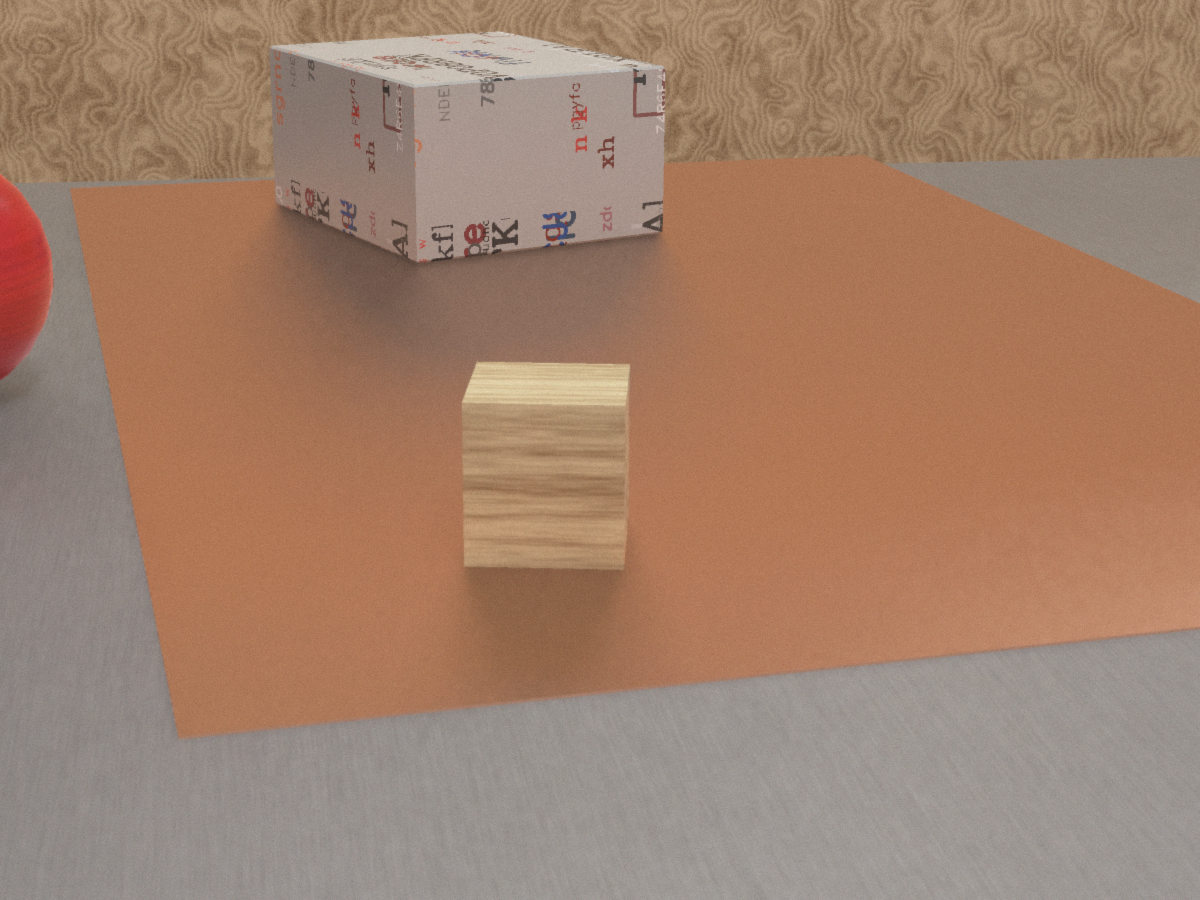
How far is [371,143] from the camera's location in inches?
26.48

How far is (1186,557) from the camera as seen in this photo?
0.416 m

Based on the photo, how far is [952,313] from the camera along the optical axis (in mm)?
603

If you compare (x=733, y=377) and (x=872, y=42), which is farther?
(x=872, y=42)

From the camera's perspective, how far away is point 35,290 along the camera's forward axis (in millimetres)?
500

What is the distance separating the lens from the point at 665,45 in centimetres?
97.1

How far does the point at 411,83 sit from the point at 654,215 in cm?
10.0

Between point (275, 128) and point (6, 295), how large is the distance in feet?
0.848

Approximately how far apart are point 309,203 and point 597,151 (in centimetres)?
10.7

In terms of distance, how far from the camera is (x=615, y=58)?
70.4 centimetres

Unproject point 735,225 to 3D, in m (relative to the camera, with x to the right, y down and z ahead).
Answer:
(0.046, -0.076, 0.718)

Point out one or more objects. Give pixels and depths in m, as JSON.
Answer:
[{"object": "block", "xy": [546, 465], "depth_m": 0.401}]

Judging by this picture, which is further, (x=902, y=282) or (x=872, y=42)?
(x=872, y=42)

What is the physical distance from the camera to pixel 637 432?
492 millimetres

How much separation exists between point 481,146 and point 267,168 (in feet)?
1.055

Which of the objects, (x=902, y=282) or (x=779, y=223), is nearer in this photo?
(x=902, y=282)

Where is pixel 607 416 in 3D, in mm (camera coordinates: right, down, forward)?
(1, -6, 398)

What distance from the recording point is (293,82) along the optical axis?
71.7 cm
